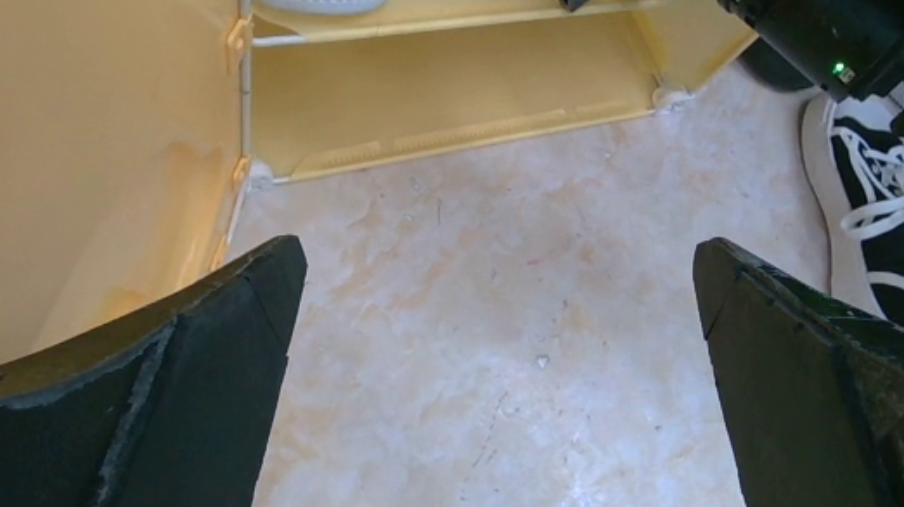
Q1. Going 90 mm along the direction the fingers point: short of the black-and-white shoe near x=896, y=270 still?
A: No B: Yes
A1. B

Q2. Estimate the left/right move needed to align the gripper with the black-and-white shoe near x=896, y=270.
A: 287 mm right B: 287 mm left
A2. A

